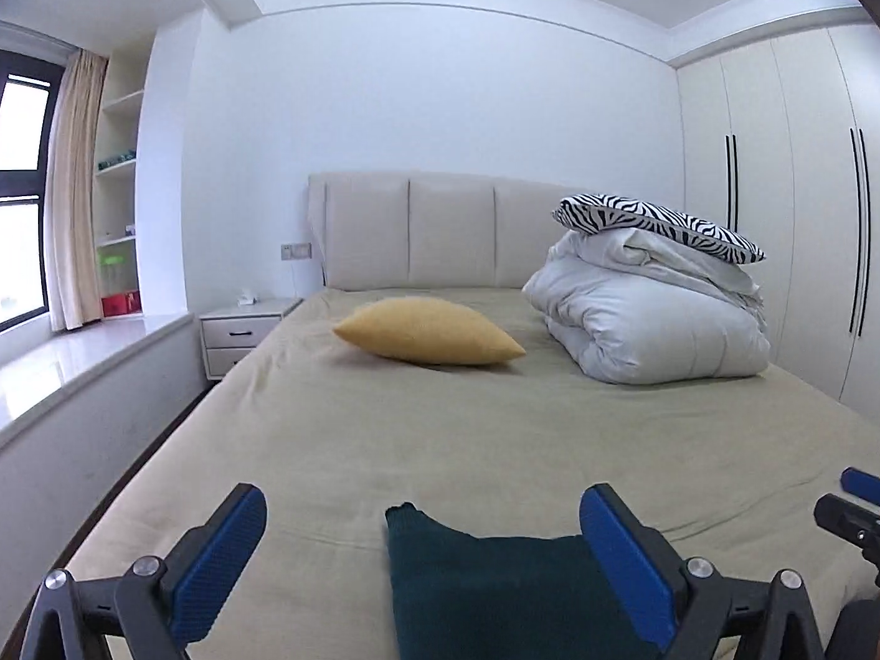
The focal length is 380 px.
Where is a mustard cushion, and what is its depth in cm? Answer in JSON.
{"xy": [427, 332], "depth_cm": 82.3}
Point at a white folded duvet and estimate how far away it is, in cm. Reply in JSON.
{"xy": [651, 317], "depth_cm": 70.9}
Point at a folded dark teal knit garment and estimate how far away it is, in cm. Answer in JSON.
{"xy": [514, 622], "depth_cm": 27.1}
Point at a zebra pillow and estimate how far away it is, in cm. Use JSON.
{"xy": [657, 223], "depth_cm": 72.1}
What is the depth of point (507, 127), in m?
1.84
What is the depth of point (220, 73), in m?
1.63
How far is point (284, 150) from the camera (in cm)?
192.6
